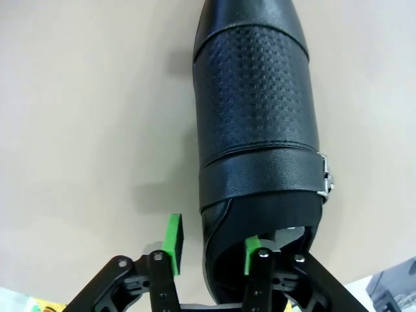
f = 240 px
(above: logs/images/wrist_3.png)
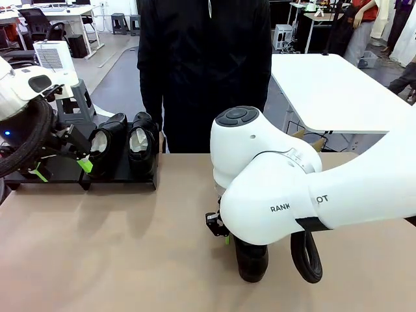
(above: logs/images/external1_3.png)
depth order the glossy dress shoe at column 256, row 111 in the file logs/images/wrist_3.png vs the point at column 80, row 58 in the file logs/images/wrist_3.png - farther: the point at column 80, row 58 in the file logs/images/wrist_3.png
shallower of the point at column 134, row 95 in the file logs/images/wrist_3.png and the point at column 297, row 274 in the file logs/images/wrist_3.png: the point at column 297, row 274 in the file logs/images/wrist_3.png
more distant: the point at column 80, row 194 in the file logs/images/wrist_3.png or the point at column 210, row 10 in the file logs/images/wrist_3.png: the point at column 80, row 194 in the file logs/images/wrist_3.png
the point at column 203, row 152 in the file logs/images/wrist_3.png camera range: 13cm
